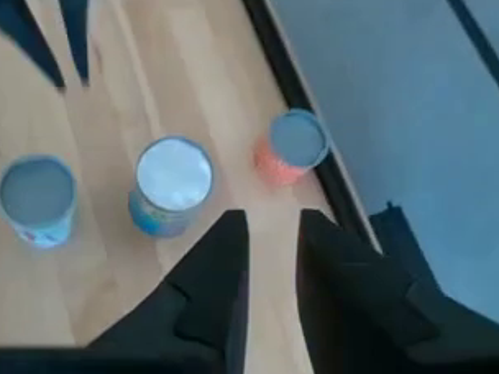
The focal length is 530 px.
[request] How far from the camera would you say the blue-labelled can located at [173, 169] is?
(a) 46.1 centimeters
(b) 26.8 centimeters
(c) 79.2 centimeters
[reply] a
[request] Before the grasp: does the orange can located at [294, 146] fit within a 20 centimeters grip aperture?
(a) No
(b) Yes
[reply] b
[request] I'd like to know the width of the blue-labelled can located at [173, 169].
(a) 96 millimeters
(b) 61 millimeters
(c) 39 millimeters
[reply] b
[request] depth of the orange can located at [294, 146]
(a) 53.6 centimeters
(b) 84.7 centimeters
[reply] a
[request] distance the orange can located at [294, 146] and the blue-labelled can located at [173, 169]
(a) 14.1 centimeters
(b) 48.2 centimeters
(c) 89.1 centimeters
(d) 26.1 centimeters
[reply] a
